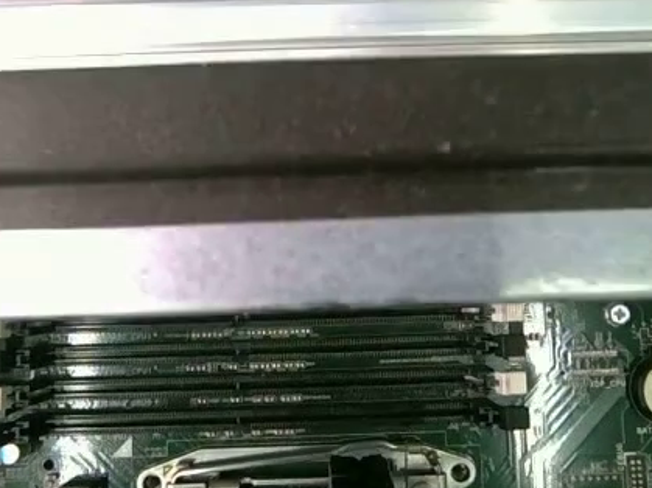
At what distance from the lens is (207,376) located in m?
0.189

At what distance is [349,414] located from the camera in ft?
0.619

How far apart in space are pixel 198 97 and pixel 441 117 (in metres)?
0.018

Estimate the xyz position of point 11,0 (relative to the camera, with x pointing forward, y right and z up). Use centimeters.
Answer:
(22.3, -11.5, 8.9)

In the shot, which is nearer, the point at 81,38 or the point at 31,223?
the point at 31,223

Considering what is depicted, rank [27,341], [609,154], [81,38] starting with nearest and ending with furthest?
[609,154] → [27,341] → [81,38]

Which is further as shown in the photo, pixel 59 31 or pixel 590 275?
pixel 59 31

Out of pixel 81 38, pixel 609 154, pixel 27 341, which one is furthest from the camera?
pixel 81 38

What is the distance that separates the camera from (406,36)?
8.80 inches

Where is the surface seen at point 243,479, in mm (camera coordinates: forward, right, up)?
(184, -25, -70)

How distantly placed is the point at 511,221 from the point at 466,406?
15.5 cm

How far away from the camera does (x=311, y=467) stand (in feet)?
0.608

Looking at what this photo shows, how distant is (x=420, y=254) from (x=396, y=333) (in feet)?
0.488

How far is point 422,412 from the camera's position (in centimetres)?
18.9

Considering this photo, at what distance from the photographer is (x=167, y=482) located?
0.606 feet

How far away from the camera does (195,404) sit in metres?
0.189

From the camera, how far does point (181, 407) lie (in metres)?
0.189

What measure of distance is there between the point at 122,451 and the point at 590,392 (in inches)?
5.76

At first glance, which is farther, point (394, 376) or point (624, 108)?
point (394, 376)

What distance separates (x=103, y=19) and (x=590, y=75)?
216 millimetres

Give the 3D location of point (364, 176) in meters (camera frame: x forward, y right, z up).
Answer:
(0.046, 0.003, 0.005)

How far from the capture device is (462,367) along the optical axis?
0.189 metres

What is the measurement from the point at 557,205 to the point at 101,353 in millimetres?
171
